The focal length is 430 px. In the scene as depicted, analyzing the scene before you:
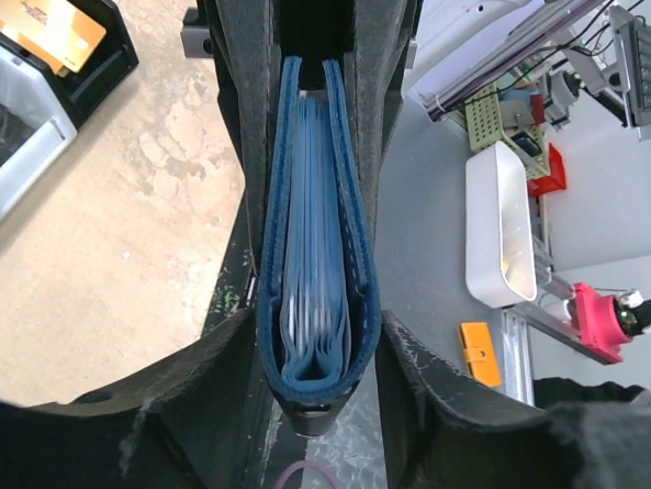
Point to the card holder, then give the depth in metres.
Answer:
[312,200], 0.093 metres

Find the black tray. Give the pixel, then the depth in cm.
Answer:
(109,63), 44.2 cm

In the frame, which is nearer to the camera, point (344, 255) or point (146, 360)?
point (344, 255)

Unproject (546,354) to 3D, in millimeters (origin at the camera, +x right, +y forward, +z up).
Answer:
(1279, 2414, -636)

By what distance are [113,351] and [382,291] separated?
36.3cm

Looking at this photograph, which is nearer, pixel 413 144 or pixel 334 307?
pixel 334 307

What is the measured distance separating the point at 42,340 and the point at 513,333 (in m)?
0.752

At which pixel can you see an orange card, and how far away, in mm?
[43, 24], 420 mm

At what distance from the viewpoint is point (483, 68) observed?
80.4 centimetres

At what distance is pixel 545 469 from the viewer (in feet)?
0.122

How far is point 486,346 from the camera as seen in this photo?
0.704 metres

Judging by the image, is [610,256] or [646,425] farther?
[610,256]

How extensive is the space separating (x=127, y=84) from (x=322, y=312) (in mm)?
505

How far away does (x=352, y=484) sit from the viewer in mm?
489

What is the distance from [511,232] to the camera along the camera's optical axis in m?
0.835

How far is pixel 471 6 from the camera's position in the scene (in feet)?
1.383

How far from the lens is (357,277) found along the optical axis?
9.4cm

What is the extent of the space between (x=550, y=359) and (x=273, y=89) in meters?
2.716

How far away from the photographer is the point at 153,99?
51.2cm

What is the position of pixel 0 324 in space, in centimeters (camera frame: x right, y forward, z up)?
(-26.5, 35.3, -6.5)
